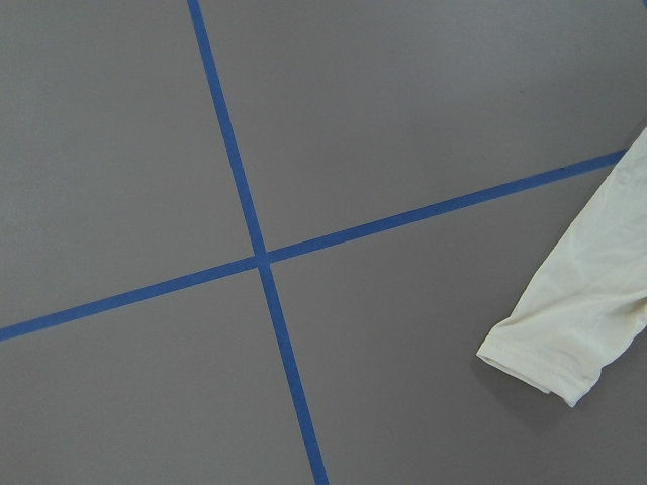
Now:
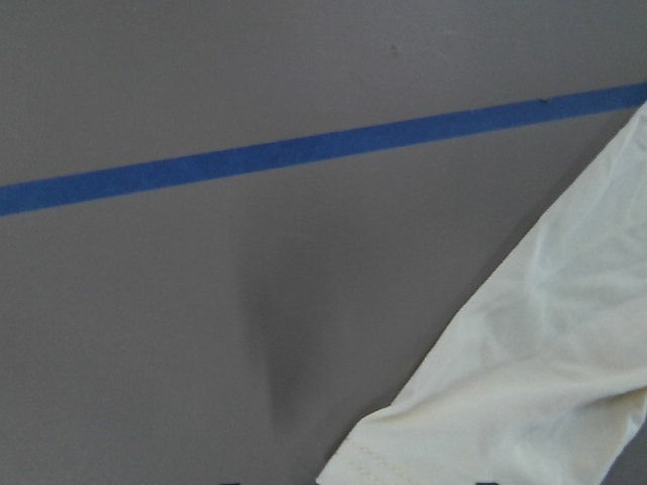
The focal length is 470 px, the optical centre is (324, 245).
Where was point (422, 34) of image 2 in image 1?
[496, 148]
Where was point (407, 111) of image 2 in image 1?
[494, 183]
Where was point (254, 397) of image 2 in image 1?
[440, 320]
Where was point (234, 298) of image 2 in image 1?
[425, 275]
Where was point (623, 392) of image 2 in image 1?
[628, 303]
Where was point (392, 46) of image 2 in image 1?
[482, 156]
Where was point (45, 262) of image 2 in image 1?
[346, 265]
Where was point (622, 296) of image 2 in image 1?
[625, 259]
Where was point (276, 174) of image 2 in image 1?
[437, 218]
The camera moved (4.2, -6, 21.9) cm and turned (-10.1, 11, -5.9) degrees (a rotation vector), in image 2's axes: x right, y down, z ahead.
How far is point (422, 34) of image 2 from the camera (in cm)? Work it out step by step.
In image 1: (496, 148)
Lens distortion: small
Without the rotation = (496, 148) rotated by (10.1, -11, 5.9) degrees = (418, 79)
Parallax in y = 79 - 34 = 45 px
Pixels from centre = 79 - 245 = -166 px
Depth = (focal length × move down - pixels from centre × move ahead) / parallax = (470 × (-6) - (-166) × 21.9) / 45 = (-2820 - (-3635.4)) / 45 = 815.4 / 45 = 18.1 cm
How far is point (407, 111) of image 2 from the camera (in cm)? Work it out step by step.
In image 1: (494, 183)
Lens distortion: small
Without the rotation = (494, 183) rotated by (10.1, -11, 5.9) degrees = (411, 114)
Parallax in x = 411 - 407 = 4 px, too small to triangulate
Depth ≈ 18.7 cm
